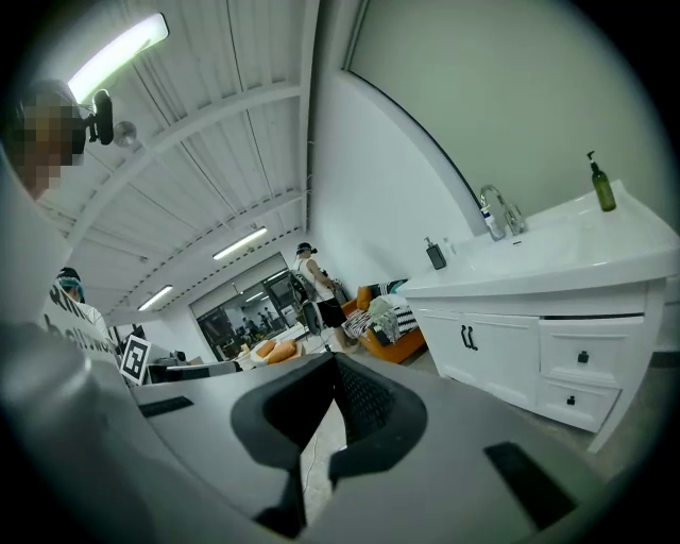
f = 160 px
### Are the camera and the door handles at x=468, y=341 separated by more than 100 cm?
Nope

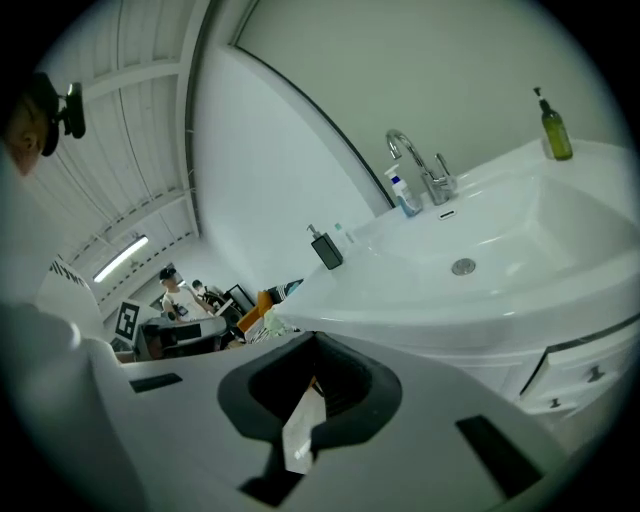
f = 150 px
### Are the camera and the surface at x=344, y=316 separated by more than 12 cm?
Yep

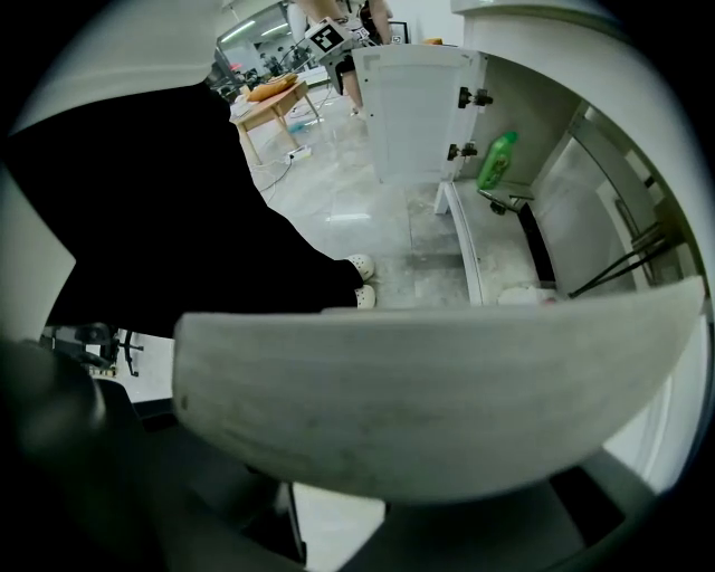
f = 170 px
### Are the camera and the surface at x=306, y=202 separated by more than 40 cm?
Yep

